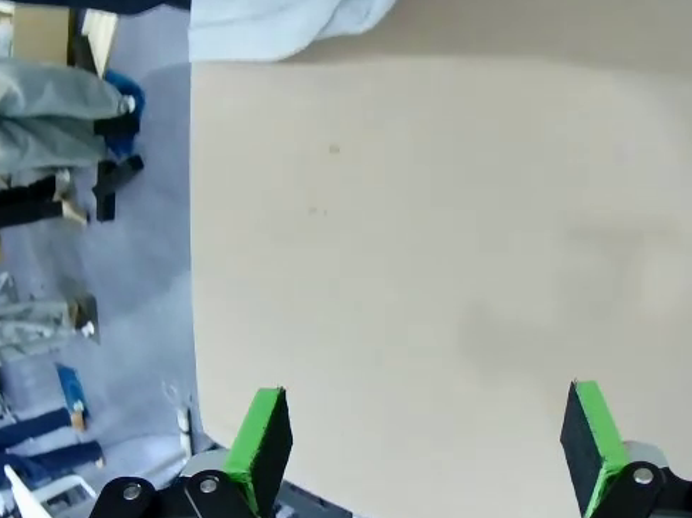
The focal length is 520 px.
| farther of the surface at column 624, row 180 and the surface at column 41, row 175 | The surface at column 41, row 175. |
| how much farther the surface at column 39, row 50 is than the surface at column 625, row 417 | 1599 millimeters. |
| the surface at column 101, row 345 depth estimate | 2509 millimeters. |
